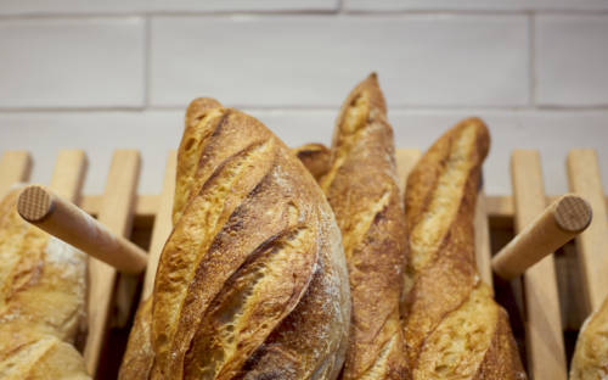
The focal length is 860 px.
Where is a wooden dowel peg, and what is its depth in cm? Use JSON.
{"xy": [79, 229], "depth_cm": 68.9}
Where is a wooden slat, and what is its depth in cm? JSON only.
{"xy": [118, 225], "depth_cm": 83.7}
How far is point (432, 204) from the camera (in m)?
0.78
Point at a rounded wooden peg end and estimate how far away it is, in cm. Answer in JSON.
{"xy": [34, 204], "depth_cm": 64.6}
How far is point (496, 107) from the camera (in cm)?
98.4
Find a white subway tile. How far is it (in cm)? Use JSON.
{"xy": [339, 59], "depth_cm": 100.7}
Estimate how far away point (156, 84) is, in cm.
100.8
